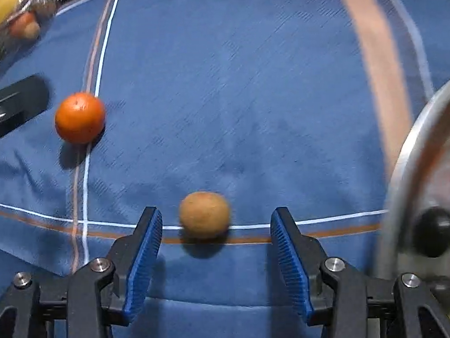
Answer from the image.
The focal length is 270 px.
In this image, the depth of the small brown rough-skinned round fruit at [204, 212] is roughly 12.8 centimeters.
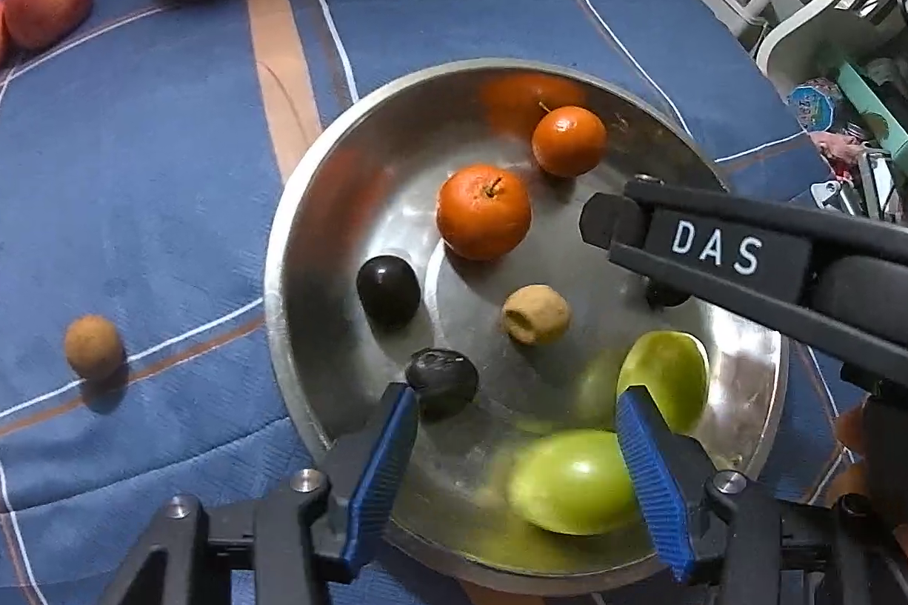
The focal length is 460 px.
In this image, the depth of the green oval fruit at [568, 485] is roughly 13.7 centimeters.
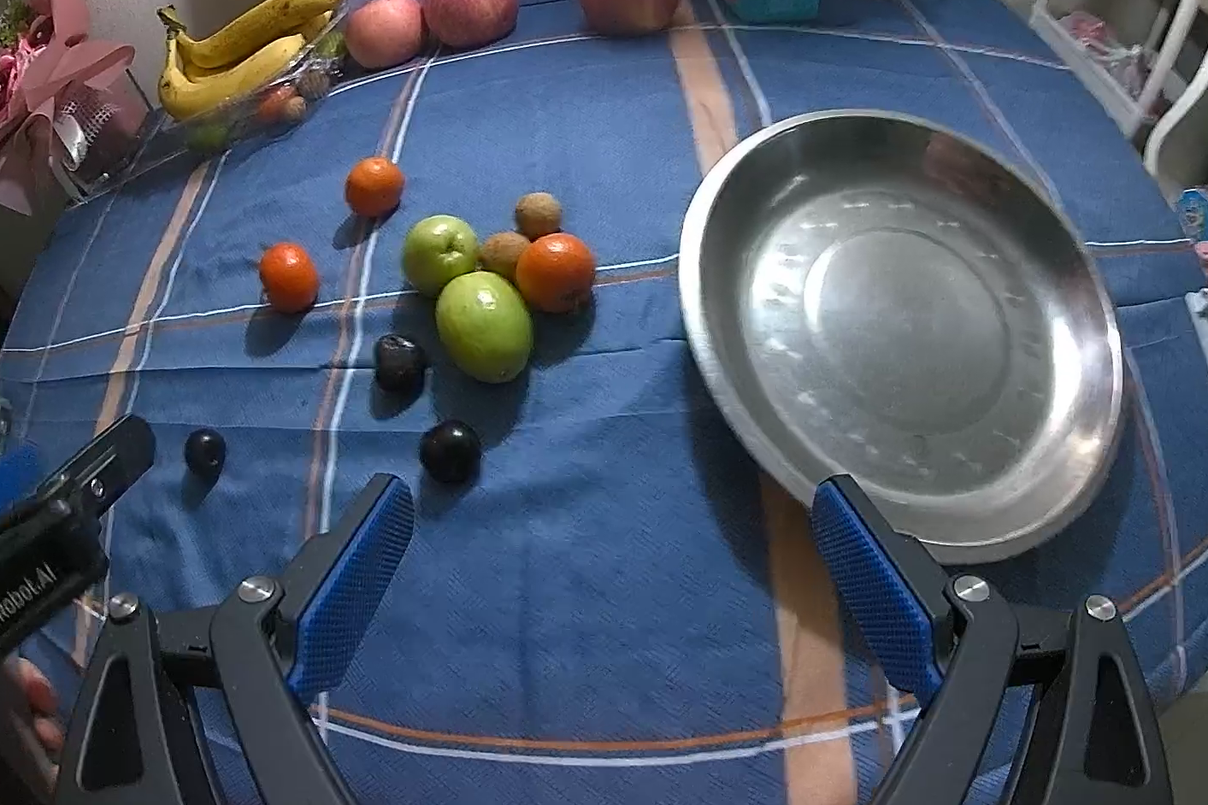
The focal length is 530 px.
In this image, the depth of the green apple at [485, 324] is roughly 21.2 centimeters.
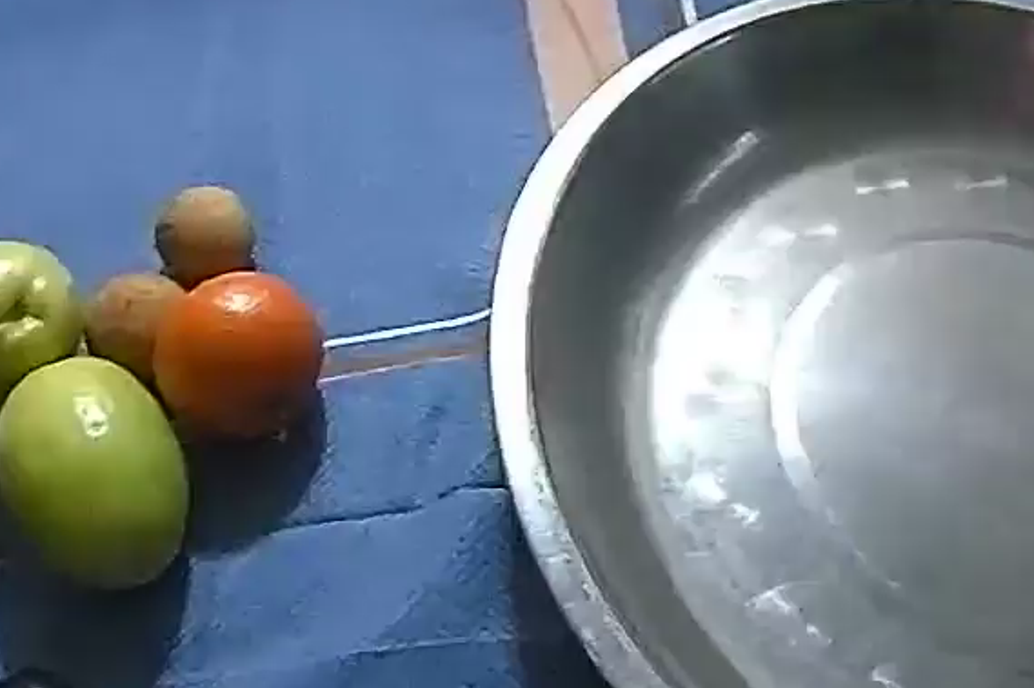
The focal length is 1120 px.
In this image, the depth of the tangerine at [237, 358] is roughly 22.7 centimeters.
